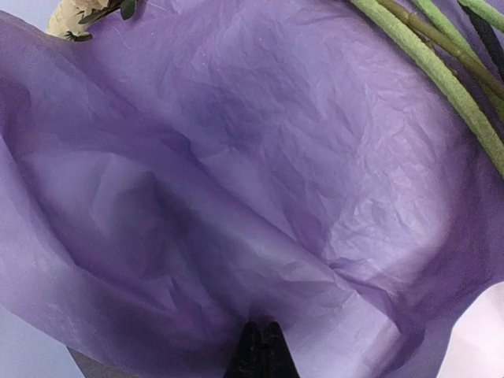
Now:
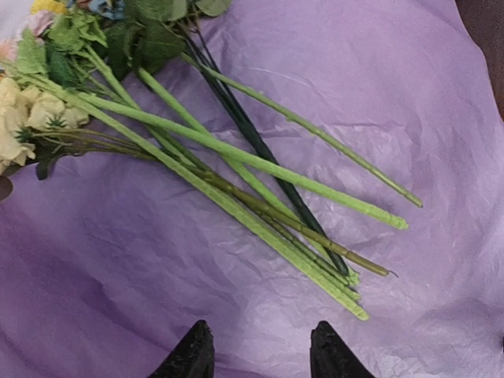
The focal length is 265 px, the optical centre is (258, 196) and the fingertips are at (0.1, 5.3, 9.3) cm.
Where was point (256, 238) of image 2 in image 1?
[436, 96]
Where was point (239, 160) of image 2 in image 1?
out of view
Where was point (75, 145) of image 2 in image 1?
out of view
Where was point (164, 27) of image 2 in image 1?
out of view
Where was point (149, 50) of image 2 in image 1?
out of view
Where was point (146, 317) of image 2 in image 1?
[248, 190]
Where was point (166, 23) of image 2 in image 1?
out of view
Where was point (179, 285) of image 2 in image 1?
[307, 146]
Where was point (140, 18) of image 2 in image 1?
out of view
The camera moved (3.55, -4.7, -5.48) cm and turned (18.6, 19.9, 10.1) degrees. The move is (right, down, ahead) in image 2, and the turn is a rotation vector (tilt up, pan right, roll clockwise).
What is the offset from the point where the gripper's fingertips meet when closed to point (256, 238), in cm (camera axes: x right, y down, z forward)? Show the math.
In image 1: (436, 96)
Lens distortion: too large to triangulate
Depth by eye: about 18.0 cm
Right of the camera = (x - centre x) * depth / focal length = (256 - 258) * 18.0 / 265 = -0.1 cm
Down from the camera = (y - centre y) * depth / focal length = (238 - 196) * 18.0 / 265 = 2.9 cm
Offset = (right, down, depth) - fingertips = (-0.1, 2.9, 18.0) - (0.1, 5.3, 9.3) = (-0.2, -2.4, 8.7) cm
Between the fingers? no
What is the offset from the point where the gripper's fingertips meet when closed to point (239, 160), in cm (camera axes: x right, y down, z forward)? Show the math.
In image 1: out of view, so can't triangulate
Depth by eye: about 17.4 cm
Right of the camera = (x - centre x) * depth / focal length = (239 - 258) * 17.4 / 265 = -1.2 cm
Down from the camera = (y - centre y) * depth / focal length = (160 - 196) * 17.4 / 265 = -2.4 cm
Offset = (right, down, depth) - fingertips = (-1.2, -2.4, 17.4) - (0.1, 5.3, 9.3) = (-1.3, -7.7, 8.1) cm
Between the fingers? no
